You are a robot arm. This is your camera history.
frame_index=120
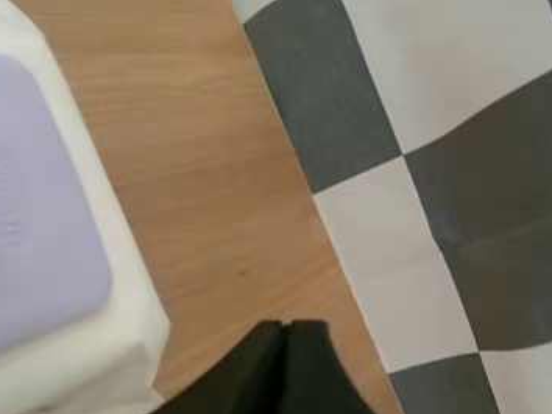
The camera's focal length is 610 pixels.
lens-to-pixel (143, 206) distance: 37 cm
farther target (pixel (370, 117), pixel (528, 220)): Pixel (370, 117)
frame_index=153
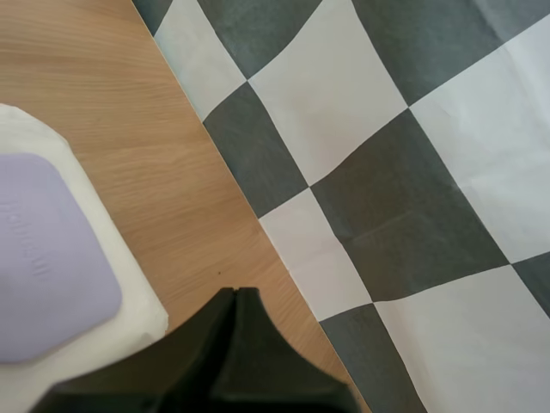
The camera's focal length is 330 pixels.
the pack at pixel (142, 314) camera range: 20 cm
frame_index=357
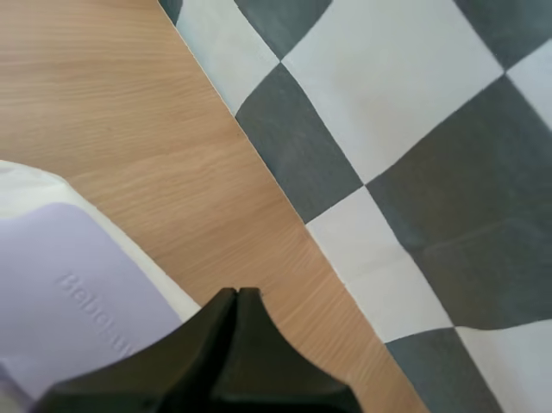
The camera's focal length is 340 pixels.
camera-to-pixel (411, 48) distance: 24 cm
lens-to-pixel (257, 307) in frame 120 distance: 40 cm
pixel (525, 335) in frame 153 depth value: 28 cm
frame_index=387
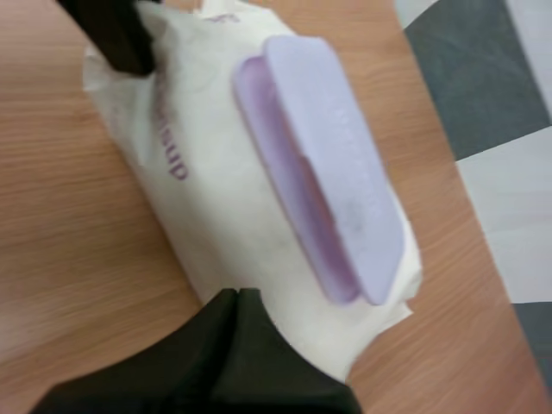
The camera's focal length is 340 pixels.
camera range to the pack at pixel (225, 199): 13 cm
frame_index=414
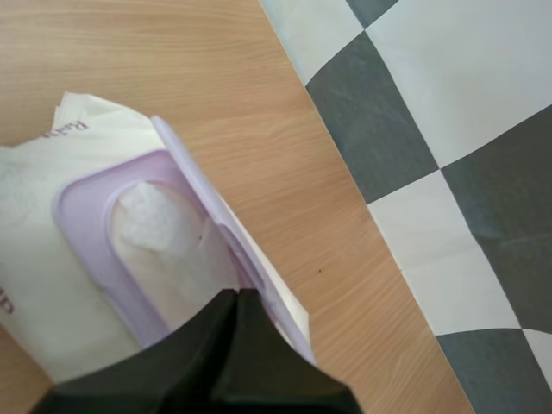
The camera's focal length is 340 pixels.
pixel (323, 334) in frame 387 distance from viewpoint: 14 cm
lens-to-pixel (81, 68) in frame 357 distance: 30 cm
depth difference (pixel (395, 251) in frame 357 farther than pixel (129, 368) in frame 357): 26 cm
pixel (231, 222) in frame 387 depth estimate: 13 cm
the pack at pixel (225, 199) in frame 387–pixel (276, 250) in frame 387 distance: 3 cm
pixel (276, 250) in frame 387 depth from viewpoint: 13 cm
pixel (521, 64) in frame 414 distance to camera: 23 cm
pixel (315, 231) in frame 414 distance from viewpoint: 31 cm
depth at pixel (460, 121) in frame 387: 33 cm
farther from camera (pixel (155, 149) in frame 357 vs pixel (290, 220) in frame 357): Pixel (290, 220) in frame 357
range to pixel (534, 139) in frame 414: 23 cm
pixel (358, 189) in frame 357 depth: 33 cm
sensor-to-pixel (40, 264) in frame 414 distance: 13 cm
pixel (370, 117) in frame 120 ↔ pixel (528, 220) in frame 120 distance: 14 cm
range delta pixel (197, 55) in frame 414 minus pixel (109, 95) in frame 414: 6 cm
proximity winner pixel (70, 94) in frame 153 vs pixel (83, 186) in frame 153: Pixel (83, 186) in frame 153
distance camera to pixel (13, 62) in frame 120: 26 cm
